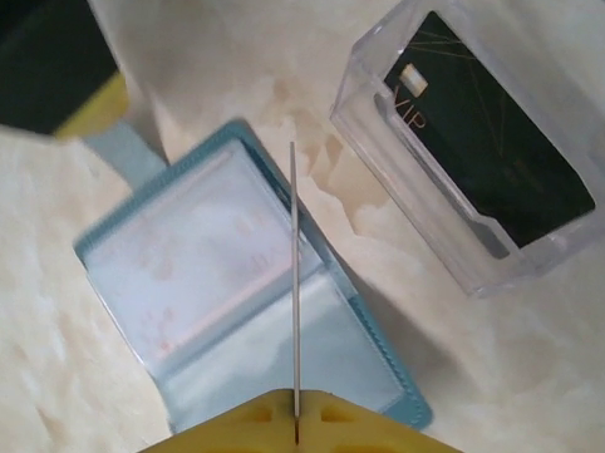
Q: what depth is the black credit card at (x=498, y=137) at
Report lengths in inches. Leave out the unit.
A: 6.6
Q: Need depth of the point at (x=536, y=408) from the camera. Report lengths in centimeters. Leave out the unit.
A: 20.1
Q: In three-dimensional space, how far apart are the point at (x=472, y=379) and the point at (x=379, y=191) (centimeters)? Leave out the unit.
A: 8.9
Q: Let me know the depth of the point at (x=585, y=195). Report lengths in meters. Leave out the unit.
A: 0.156
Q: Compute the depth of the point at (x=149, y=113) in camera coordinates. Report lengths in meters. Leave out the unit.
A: 0.243
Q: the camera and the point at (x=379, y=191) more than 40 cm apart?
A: no
